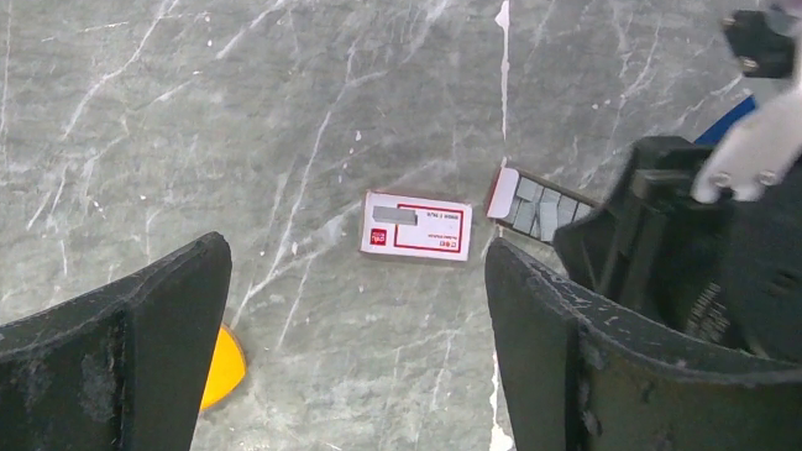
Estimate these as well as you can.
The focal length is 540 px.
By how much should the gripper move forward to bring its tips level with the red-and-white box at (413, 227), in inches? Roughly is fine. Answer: 4 inches
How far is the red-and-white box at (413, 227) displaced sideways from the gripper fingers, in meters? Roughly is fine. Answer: 0.03 meters right
